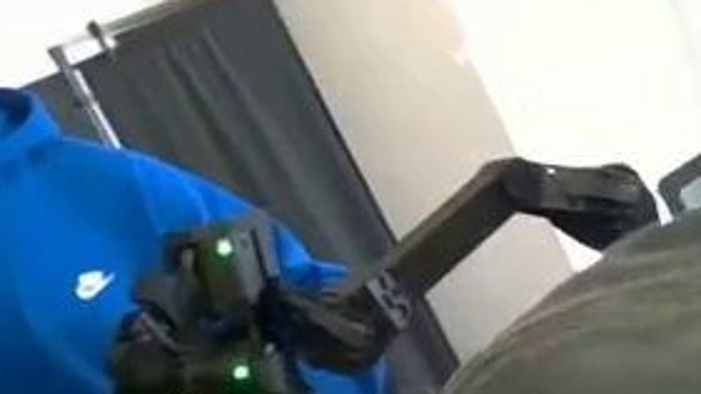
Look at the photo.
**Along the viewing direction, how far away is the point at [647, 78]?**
Approx. 10.6 ft.

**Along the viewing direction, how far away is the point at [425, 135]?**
Approx. 10.0 ft.

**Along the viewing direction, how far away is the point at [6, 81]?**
Approx. 7.2 ft.

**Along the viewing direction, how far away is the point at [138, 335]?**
Approx. 2.0 ft.

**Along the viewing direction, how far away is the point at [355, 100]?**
Approx. 10.0 ft.

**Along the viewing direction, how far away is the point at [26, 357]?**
Approx. 2.2 ft.

